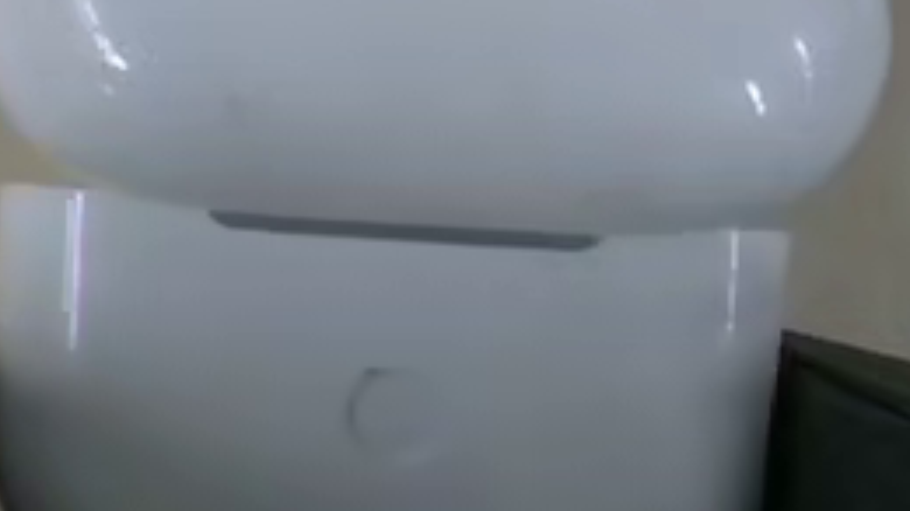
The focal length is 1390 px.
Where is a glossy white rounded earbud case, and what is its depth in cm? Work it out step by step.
Location: (390, 358)
Opposite edges: (1, 229), (780, 265)
Apparent size = √((780 − 1)² + (265 − 229)²) = 780 px
Actual size ≈ 4.9 cm
Distance = focal length × actual size ÷ apparent size = 1390 × 4.9 ÷ 780 = 8.7 cm
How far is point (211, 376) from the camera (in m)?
0.087
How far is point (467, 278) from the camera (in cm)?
8.5
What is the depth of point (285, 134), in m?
0.077
